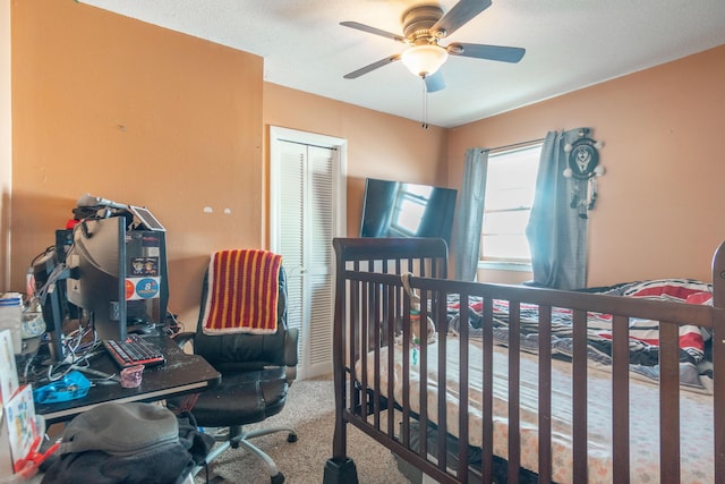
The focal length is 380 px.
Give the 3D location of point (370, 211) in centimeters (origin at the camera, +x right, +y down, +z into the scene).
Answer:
(8, -27, 342)

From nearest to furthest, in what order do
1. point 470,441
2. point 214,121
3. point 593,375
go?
1. point 470,441
2. point 593,375
3. point 214,121

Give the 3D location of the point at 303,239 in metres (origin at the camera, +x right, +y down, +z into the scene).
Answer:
(-0.50, -0.02, 3.24)

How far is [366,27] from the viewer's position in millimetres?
1801

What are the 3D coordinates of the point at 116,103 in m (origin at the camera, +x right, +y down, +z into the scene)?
(-1.31, -0.73, 2.03)

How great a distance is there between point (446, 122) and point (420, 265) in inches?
101

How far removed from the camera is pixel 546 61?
2.63m

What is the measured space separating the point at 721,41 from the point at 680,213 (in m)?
1.07

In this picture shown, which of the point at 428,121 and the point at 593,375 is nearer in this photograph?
the point at 593,375

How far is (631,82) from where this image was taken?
2.82m

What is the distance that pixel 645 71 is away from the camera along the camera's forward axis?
108 inches

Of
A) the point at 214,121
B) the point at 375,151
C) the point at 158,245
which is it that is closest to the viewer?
the point at 158,245

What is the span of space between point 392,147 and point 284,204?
4.16ft

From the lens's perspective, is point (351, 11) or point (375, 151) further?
point (375, 151)

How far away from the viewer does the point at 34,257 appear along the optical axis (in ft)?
5.97

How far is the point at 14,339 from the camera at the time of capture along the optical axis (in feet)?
3.97

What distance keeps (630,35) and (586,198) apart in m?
1.20

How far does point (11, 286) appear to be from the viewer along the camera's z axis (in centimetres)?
177

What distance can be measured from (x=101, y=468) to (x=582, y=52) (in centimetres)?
311

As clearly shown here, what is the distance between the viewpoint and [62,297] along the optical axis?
4.54 feet

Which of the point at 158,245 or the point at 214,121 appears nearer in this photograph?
the point at 158,245

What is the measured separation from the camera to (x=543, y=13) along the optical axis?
2.04m

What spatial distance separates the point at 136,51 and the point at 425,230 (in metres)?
2.66
